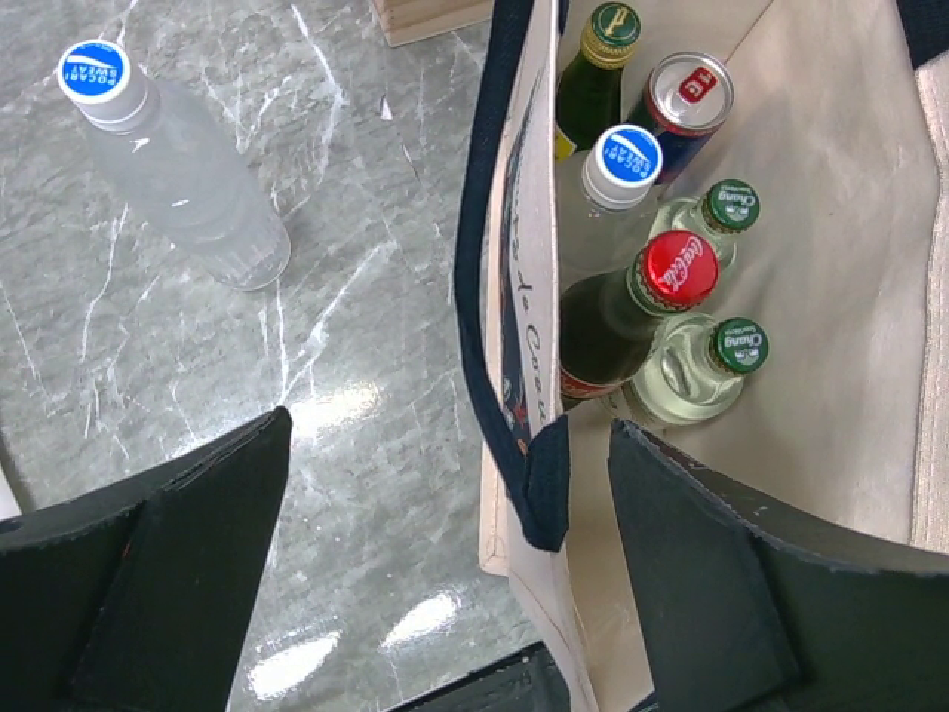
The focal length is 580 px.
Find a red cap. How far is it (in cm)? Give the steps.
Pixel: (679, 263)
Edge pixels: (651, 241), (705, 295)
Size in the image = √((705 − 651)² + (295 − 241)²) = 76 px
True size ≈ 2.6 cm
Distance from the camera = focal length × true size ÷ size in the image = 580 × 2.6 ÷ 76 = 19.8 cm
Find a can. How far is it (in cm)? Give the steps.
Pixel: (687, 100)
Edge pixels: (645, 86), (708, 140)
Size in the image = √((708 − 645)² + (140 − 86)²) = 83 px
True size ≈ 5.0 cm
Distance from the camera = focal length × true size ÷ size in the image = 580 × 5.0 ÷ 83 = 34.9 cm
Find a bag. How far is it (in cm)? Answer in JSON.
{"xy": [835, 129], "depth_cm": 28.3}
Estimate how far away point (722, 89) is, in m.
0.339
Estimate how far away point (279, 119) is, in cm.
46.1
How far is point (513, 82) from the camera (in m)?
0.252
